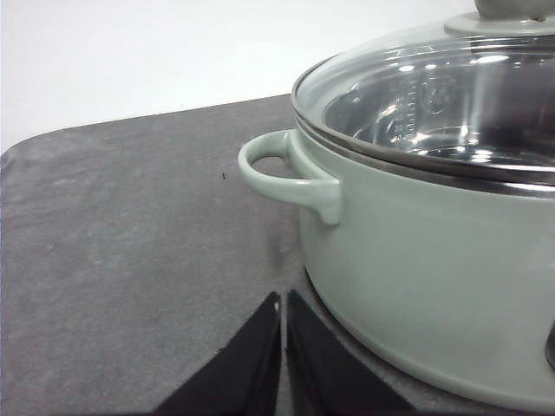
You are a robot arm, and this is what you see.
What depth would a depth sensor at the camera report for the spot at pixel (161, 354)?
approximately 26.5 cm
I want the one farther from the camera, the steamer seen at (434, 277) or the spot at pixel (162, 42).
the spot at pixel (162, 42)
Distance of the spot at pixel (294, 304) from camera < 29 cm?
yes
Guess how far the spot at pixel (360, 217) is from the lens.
approximately 17.8 cm
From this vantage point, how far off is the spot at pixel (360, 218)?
approximately 17.8 cm
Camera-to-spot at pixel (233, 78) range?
approximately 70.0 cm
